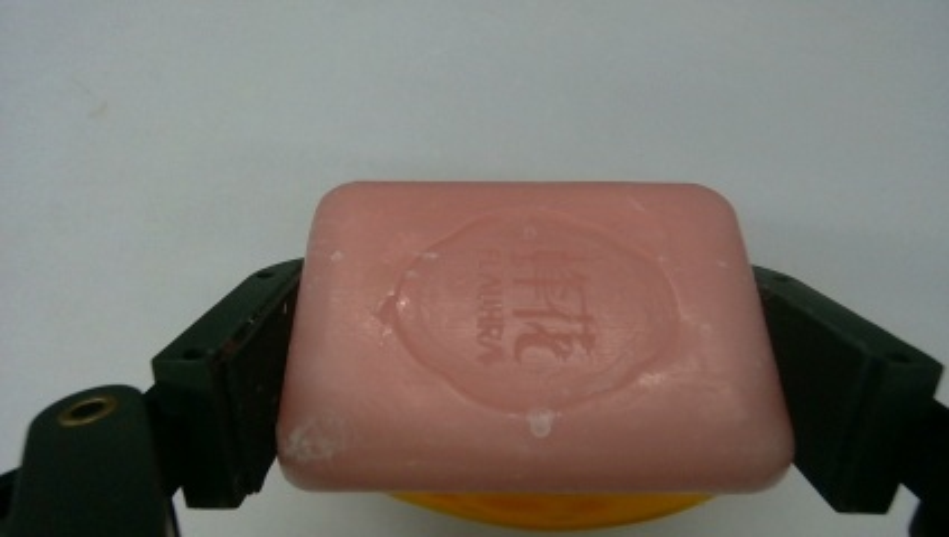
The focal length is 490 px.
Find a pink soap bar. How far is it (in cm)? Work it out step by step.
Location: (533, 336)
Opposite edges: (295, 335), (769, 339)
Span in pixels = √((769 - 295)² + (339 - 335)²) = 474 px
Actual span ≈ 7.4 cm
Distance = focal length × actual span / span in pixels = 490 × 7.4 / 474 = 7.6 cm
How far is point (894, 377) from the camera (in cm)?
6.2
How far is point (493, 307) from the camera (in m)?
0.075
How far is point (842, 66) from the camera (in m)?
0.212
